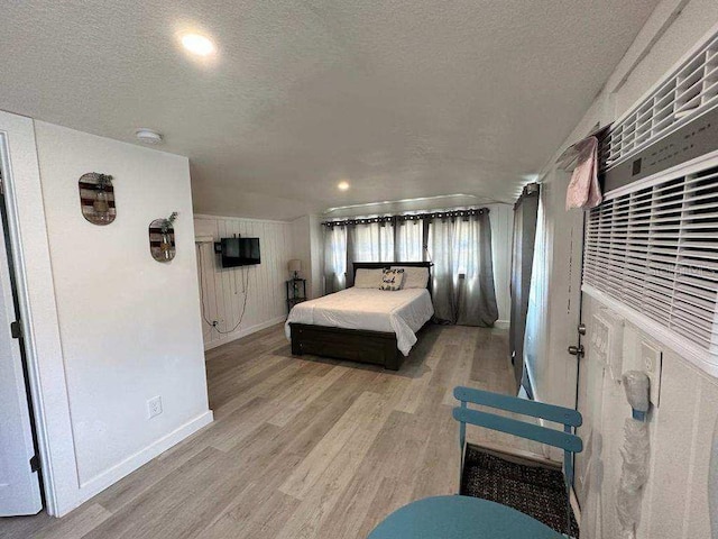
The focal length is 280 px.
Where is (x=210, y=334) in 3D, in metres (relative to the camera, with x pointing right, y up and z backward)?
(-2.17, -0.94, -4.12)

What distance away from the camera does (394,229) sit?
526 cm

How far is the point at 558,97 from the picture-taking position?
1.26 metres

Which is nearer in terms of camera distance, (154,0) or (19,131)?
(154,0)

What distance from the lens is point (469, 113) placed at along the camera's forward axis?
4.82ft

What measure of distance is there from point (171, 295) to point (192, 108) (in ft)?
4.34

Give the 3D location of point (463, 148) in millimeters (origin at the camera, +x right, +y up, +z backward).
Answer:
(760, 874, -2045)

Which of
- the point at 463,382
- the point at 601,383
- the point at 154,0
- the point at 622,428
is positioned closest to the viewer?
the point at 154,0

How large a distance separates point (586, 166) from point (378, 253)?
4358 mm

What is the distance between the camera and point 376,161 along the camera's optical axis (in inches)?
93.0

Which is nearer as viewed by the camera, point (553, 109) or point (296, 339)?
point (553, 109)

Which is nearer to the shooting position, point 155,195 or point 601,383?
point 601,383

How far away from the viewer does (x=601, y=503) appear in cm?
107

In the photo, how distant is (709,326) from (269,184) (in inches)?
128

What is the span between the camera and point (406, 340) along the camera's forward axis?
3.21 meters

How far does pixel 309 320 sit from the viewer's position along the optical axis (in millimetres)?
3611

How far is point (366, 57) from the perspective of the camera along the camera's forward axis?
1021 millimetres

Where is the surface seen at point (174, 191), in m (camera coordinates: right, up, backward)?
(-1.35, 0.57, -2.07)

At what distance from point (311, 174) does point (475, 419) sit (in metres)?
2.40

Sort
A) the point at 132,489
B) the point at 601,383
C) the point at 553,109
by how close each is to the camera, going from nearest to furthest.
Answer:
1. the point at 601,383
2. the point at 553,109
3. the point at 132,489

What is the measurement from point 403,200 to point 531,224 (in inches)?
97.4

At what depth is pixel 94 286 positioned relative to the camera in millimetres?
1677

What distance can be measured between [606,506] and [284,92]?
6.78 ft
